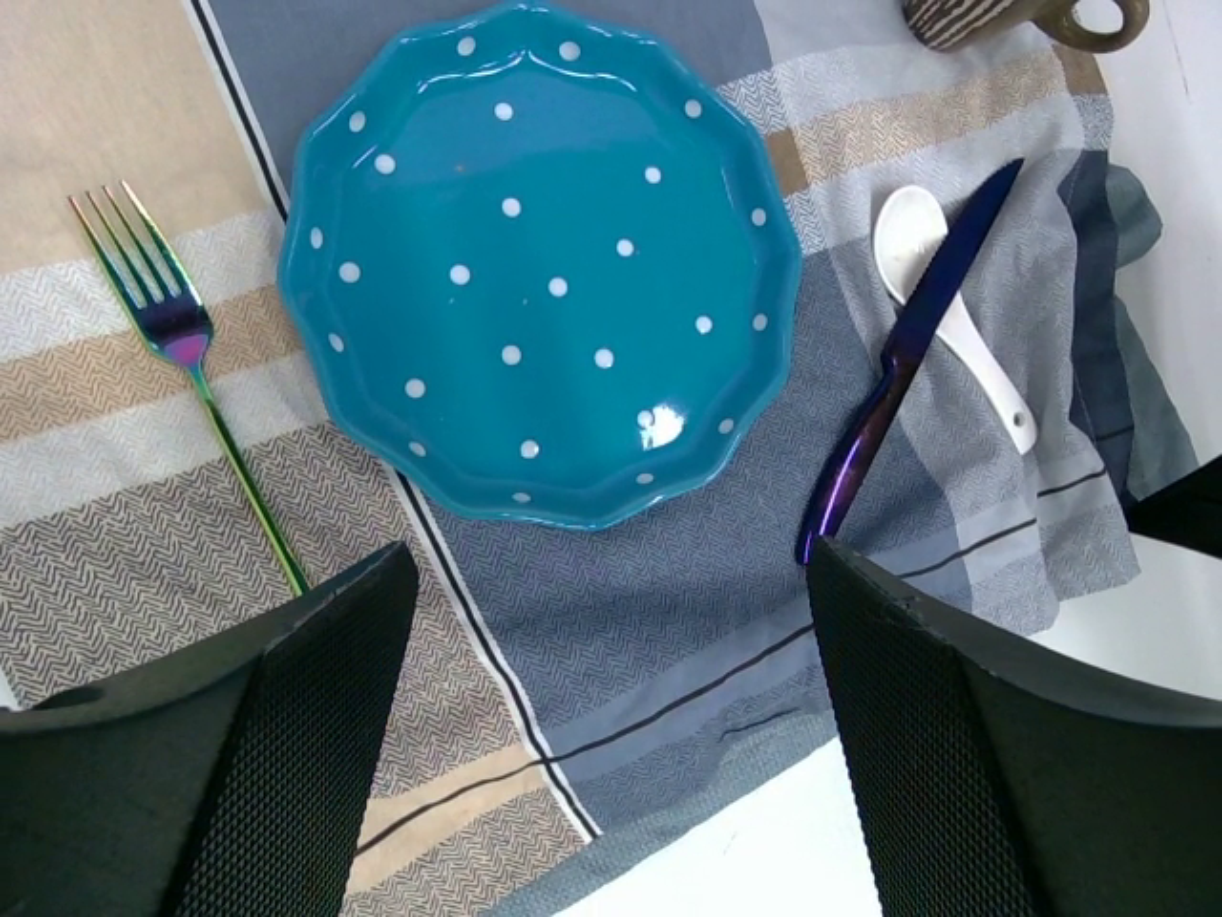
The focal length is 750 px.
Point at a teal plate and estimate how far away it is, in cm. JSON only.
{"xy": [541, 262], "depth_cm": 29.7}
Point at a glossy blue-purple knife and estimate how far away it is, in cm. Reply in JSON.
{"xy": [909, 339], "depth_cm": 34.2}
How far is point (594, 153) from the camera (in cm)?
30.4
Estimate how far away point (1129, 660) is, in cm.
38.3
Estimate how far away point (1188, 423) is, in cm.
39.5
